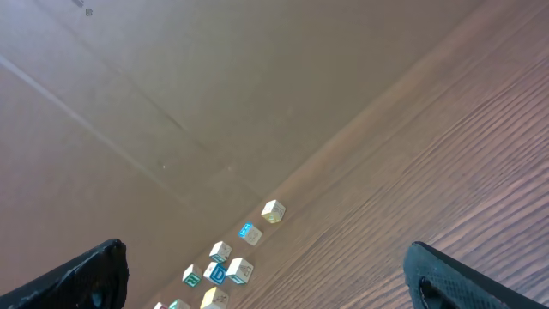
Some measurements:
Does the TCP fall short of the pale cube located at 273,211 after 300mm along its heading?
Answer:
yep
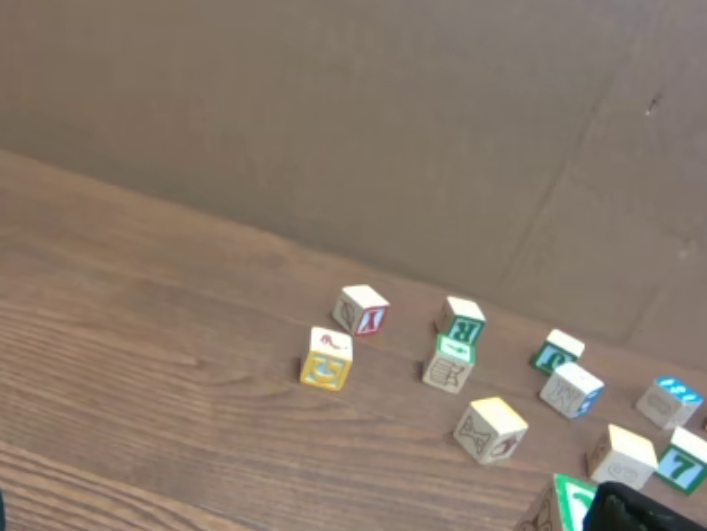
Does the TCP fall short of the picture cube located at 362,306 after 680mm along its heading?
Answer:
nope
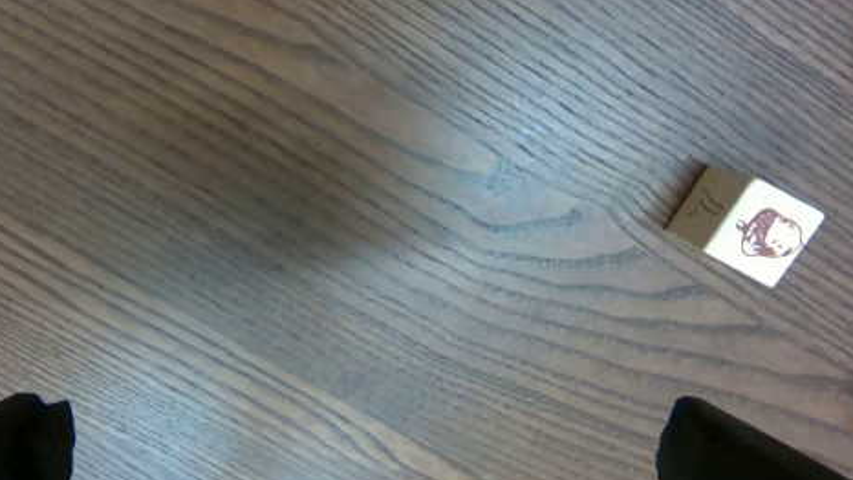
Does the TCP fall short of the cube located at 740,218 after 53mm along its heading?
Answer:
yep
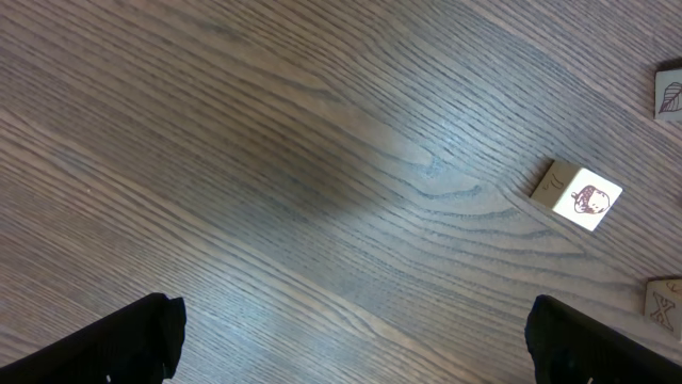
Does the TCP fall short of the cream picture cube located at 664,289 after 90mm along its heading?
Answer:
yep
